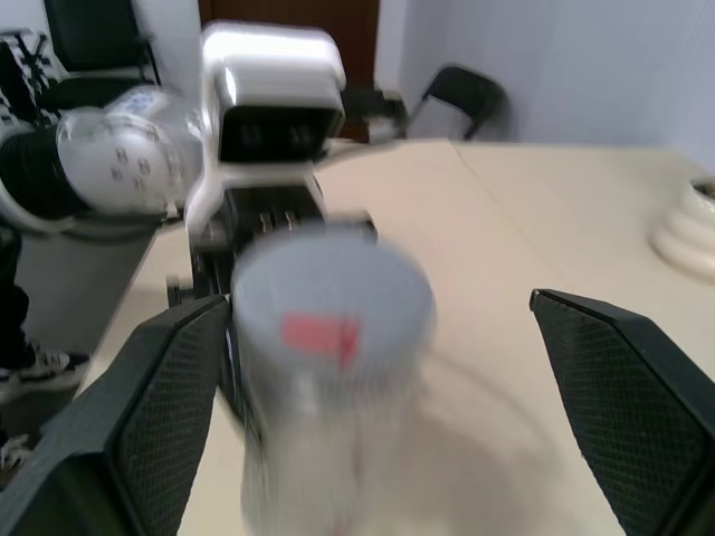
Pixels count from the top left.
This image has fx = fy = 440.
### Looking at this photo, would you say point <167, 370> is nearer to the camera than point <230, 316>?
yes

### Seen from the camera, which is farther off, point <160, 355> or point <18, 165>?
point <18, 165>

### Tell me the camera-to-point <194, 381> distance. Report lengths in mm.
about 78 mm

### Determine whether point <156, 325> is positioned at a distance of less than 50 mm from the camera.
no

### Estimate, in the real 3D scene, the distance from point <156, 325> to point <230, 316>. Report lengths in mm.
about 26 mm

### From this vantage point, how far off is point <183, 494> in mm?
about 74 mm

